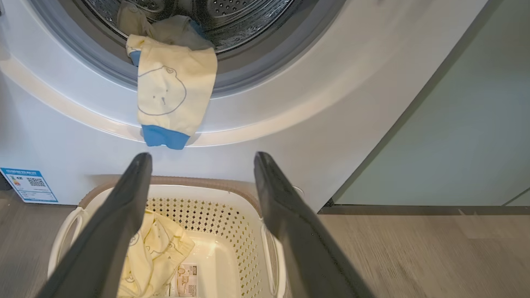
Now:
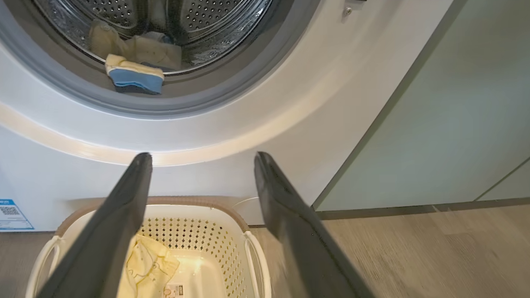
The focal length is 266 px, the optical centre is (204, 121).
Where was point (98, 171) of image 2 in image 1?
[123, 148]
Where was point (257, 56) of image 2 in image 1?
[286, 38]
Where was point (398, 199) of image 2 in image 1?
[422, 198]
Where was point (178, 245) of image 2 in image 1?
[194, 227]
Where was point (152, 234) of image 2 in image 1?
[169, 214]
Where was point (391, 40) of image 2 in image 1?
[428, 26]
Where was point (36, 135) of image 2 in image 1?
[66, 109]
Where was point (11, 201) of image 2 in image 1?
[38, 173]
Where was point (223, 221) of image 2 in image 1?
[240, 206]
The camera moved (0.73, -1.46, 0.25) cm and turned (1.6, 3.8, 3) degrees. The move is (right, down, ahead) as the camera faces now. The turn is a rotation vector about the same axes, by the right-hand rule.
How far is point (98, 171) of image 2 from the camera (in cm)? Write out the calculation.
Same point in image 1: (123, 148)
Lens distortion: small
Corrected for the turn = (123, 148) rotated by (-1.6, -3.8, -3) degrees = (105, 161)
Shift in y = 161 - 171 = -10 px
Pixels from centre = 161 - 121 = 40 px
Depth = (focal length * move down - pixels from centre * move ahead) / shift = (266 * (-1.46) - 40 * 0.25) / (-10) = (-388.36 - 10) / (-10) = -398.36 / (-10) = 39.8 cm
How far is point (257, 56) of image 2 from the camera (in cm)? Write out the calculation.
Same point in image 1: (286, 38)
Lens distortion: small
Corrected for the turn = (286, 38) rotated by (-1.6, -3.8, -3) degrees = (262, 44)
Shift in y = 44 - 56 = -12 px
Pixels from centre = 44 - 121 = -77 px
Depth = (focal length * move down - pixels from centre * move ahead) / shift = (266 * (-1.46) - (-77) * 0.25) / (-12) = (-388.36 - (-19.25)) / (-12) = -369.11 / (-12) = 30.8 cm
